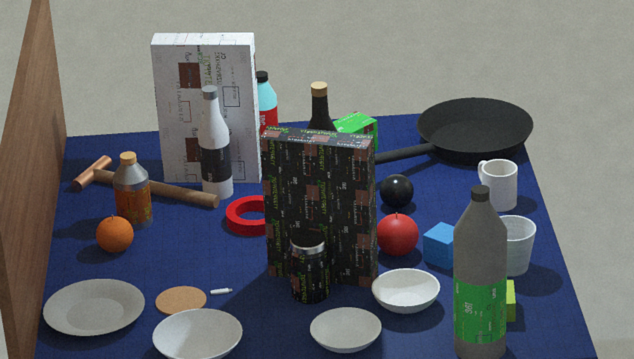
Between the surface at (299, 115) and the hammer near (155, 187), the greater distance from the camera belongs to the surface at (299, 115).
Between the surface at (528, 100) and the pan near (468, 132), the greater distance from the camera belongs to the surface at (528, 100).
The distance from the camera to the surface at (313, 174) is 2.98 m.
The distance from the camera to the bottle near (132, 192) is 3.23 m.
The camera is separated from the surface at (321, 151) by 2.95 m.
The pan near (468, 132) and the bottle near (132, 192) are 0.75 m apart.
